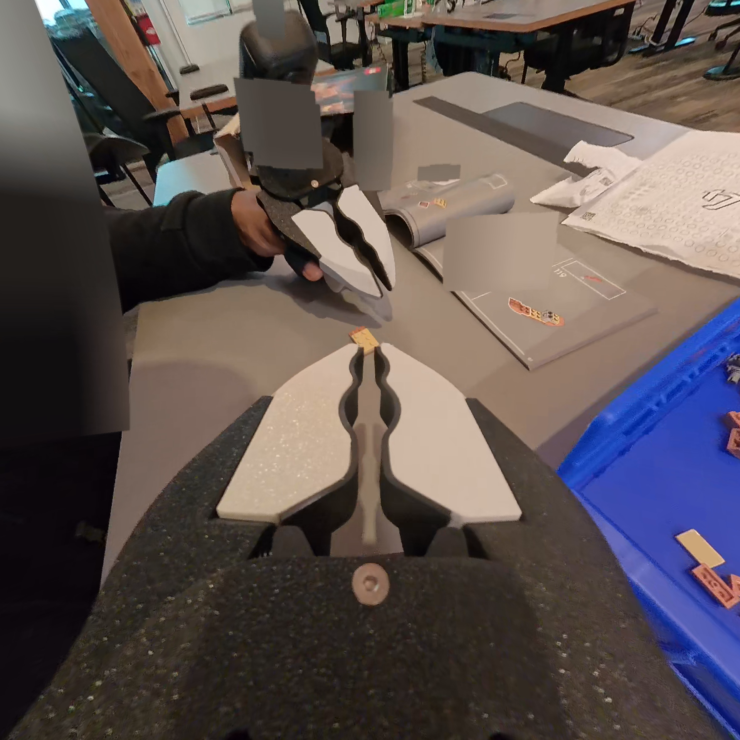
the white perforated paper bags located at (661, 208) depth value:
29.8cm
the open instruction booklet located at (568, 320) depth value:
25.9cm
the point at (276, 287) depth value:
35.0cm
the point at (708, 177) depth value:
30.2cm
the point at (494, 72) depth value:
232.6cm
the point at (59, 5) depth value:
350.9cm
